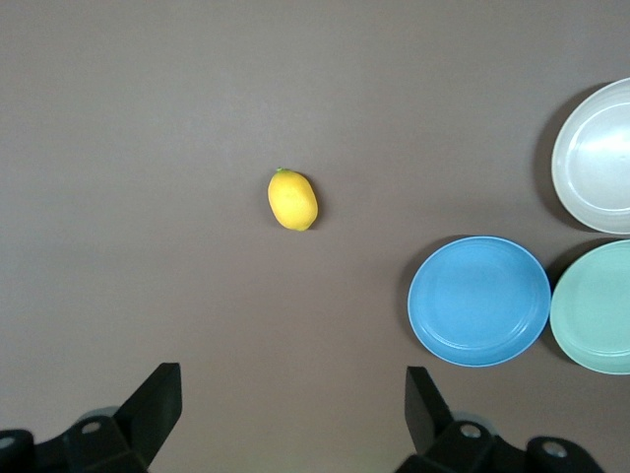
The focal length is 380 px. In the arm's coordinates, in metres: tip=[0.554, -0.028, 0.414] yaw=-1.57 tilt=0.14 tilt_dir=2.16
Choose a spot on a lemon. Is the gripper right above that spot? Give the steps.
Lemon: at (289, 192)
Going straight down, the gripper lands at: (343, 236)
Offset right in the image: about -0.069 m
Offset up in the image: about 0.068 m
Image right, in the arm's axes = (cos(yaw), sin(yaw)) = (cos(-1.57), sin(-1.57)) = (0.001, -1.000)
Image up, in the arm's axes = (-sin(yaw), cos(yaw)) = (1.000, 0.001)
Move = offset right * image right + offset up * image up = -0.069 * (0.001, -1.000) + 0.068 * (1.000, 0.001) = (0.068, 0.069) m
Goal = tip + move = (0.554, -0.028) + (0.068, 0.069) = (0.622, 0.041) m
Distance to move = sqrt(0.068^2 + 0.069^2) = 0.097 m
Lined up (within 0.02 m)? 0.097 >= 0.02, so no
